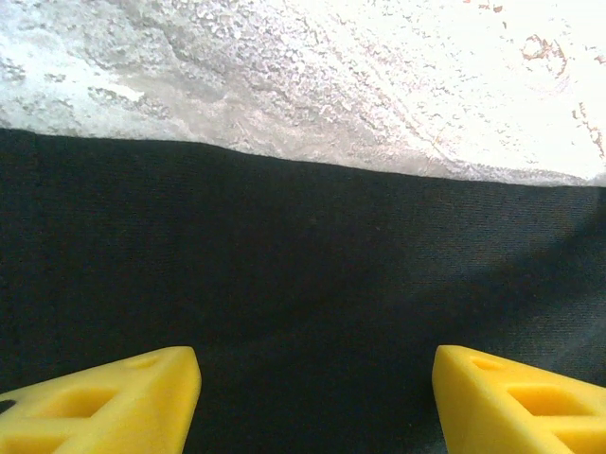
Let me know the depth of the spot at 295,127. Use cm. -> 10
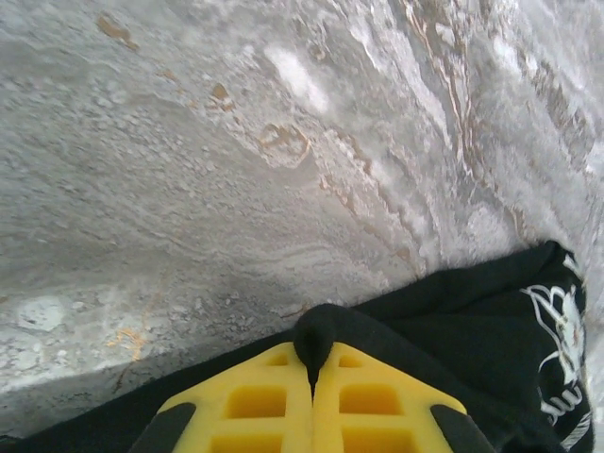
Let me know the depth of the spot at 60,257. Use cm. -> 10
